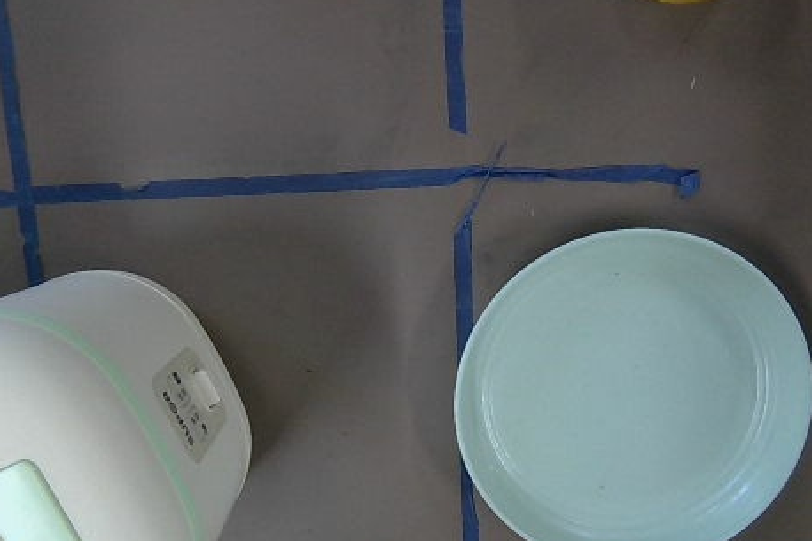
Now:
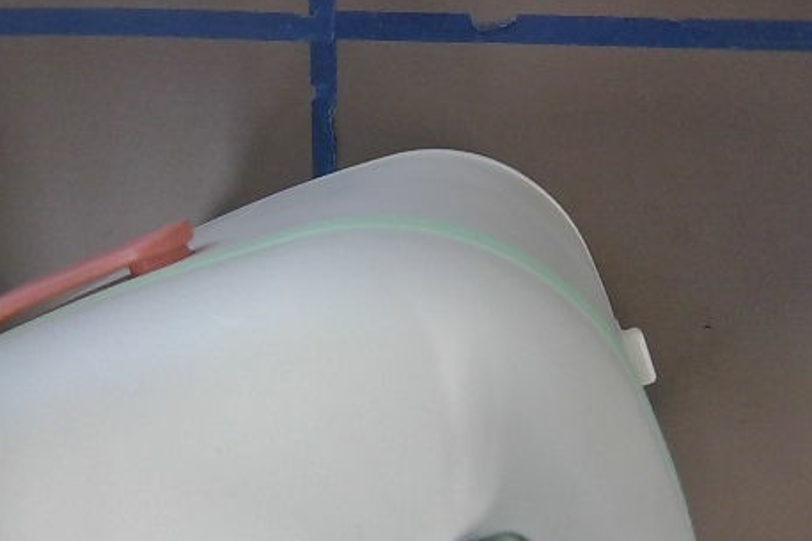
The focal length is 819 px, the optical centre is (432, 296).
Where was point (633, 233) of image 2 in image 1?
[247, 313]
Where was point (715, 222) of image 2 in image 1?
[298, 301]
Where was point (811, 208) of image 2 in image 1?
[355, 287]
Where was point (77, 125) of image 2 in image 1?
out of view
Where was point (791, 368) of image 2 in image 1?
[367, 393]
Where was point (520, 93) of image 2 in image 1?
[158, 229]
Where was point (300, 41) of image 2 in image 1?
[10, 207]
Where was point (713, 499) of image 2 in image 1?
[338, 493]
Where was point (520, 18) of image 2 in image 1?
[151, 183]
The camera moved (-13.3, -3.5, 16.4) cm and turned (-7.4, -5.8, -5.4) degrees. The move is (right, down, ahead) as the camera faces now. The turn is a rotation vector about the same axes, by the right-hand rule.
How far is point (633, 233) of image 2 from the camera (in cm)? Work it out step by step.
Same point in image 1: (247, 313)
Lens distortion: small
Corrected for the turn = (247, 313) rotated by (7.4, 5.8, 5.4) degrees = (336, 194)
Shift in x = 336 - 633 = -297 px
Pixels from centre = 336 - 432 = -96 px
Depth = (focal length * move right - pixels from centre * move ahead) / shift = (819 * (-13.3) - (-96) * 16.4) / (-297) = (-10892.7 - (-1574.4)) / (-297) = -9318.3 / (-297) = 31.4 cm
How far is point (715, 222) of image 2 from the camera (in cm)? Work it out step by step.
Same point in image 1: (298, 301)
Lens distortion: small
Corrected for the turn = (298, 301) rotated by (7.4, 5.8, 5.4) degrees = (386, 187)
Shift in x = 386 - 715 = -329 px
Pixels from centre = 386 - 432 = -46 px
Depth = (focal length * move right - pixels from centre * move ahead) / shift = (819 * (-13.3) - (-46) * 16.4) / (-329) = (-10892.7 - (-754.4)) / (-329) = -10138.3 / (-329) = 30.8 cm
